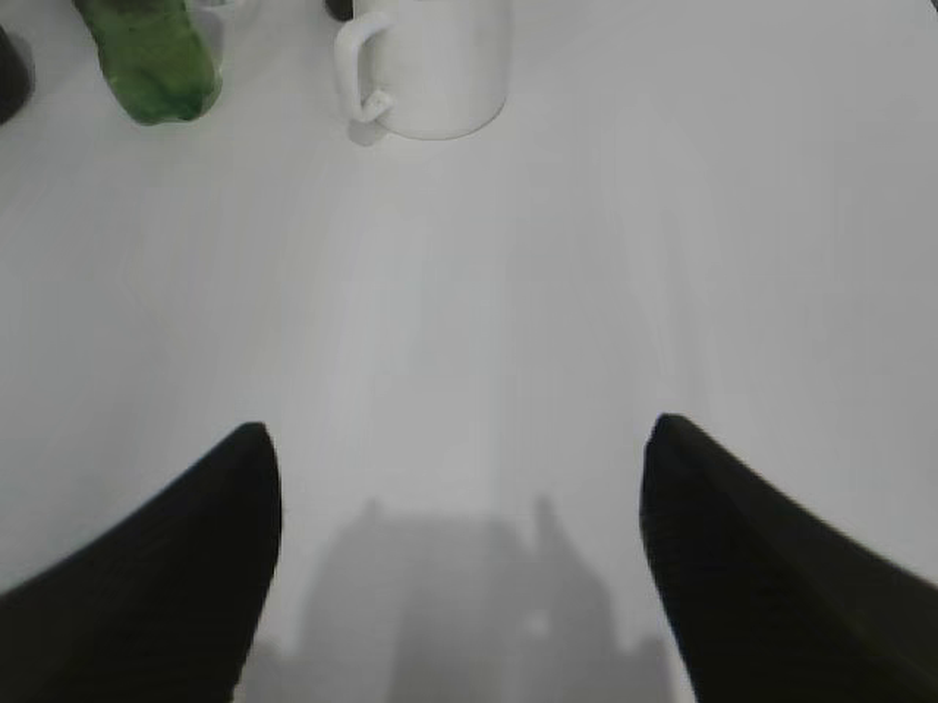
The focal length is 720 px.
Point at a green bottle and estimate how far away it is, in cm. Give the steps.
Location: (157, 66)
Edges: (105, 73), (197, 31)
Size in the image = √((197 − 105)² + (73 − 31)²) = 101 px
True size ≈ 5.3 cm
Depth = focal length × true size ÷ size in the image = 720 × 5.3 ÷ 101 = 37.8 cm
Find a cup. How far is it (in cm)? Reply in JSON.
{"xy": [434, 57], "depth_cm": 36.0}
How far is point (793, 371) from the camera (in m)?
0.304
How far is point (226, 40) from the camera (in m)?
0.467
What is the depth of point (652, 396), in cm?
29.9
